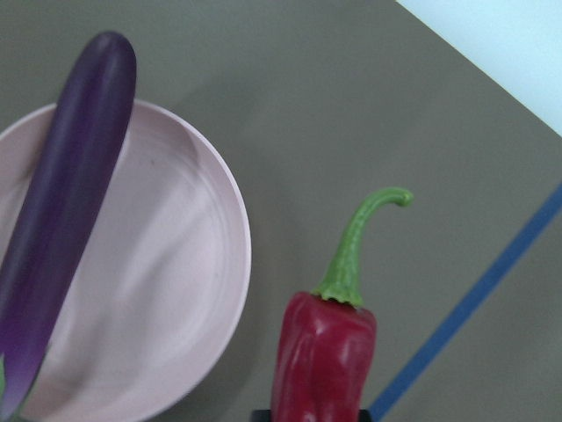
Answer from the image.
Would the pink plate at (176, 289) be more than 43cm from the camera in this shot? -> No
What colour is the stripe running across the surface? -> Blue
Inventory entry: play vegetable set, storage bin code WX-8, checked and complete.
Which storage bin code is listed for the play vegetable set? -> WX-8
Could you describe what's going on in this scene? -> A long, dark purple eggplant lies across a round, pale pink dish on a grey surface. Beside it, a red pepper with a curved green stem is in the foreground, at the bottom edge of the view. A blue stripe crosses the surface on the right, and a bright white area fills the top right corner.
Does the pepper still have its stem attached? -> Yes, it does.
